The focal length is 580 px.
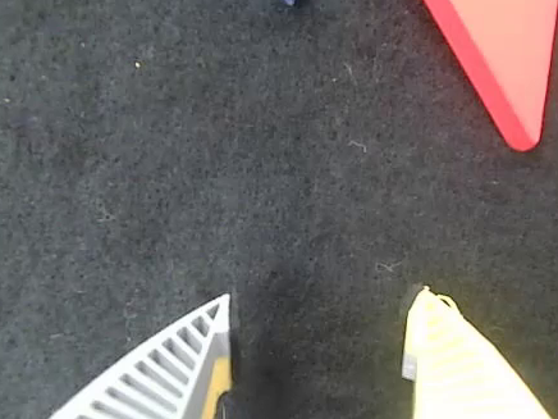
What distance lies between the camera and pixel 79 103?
0.143 meters

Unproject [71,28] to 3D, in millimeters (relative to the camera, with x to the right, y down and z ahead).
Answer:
(-52, -45, 145)

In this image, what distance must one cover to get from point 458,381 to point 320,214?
53 mm

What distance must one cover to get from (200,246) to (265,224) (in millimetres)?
16

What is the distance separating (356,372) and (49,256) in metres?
0.077

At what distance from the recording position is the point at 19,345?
0.136 metres

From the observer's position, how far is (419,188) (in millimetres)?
139

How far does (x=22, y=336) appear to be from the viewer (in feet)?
0.448

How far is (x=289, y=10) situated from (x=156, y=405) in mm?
99

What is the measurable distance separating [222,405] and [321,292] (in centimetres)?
3.5

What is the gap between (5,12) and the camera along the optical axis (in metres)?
0.146

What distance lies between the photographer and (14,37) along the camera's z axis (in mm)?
145

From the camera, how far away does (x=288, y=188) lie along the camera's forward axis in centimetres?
14.0

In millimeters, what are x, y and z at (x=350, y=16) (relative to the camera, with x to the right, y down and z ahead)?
(18, -48, 145)

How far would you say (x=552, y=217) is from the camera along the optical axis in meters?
0.138

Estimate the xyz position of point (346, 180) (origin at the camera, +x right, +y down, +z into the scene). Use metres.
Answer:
(0.016, -0.007, 0.140)

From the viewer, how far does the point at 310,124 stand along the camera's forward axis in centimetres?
14.2
